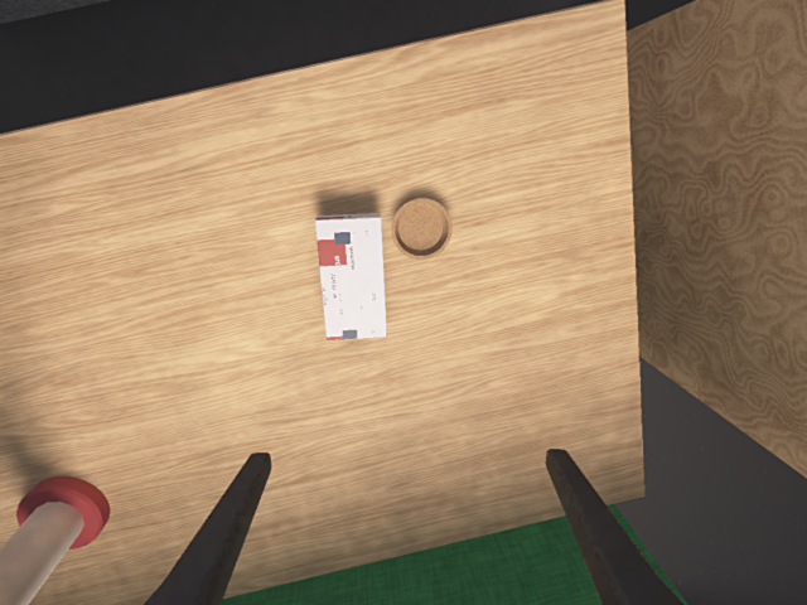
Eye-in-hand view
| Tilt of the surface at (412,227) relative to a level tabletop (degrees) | 0 deg |
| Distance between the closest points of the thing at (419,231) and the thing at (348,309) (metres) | 0.010 metres |
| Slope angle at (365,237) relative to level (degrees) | 0 deg |
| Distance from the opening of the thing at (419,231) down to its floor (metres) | 0.009 metres |
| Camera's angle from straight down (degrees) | 19 deg |
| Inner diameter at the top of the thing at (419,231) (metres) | 0.054 metres |
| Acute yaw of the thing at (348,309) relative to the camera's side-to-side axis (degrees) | 88 deg |
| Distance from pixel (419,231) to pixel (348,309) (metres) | 0.107 metres |
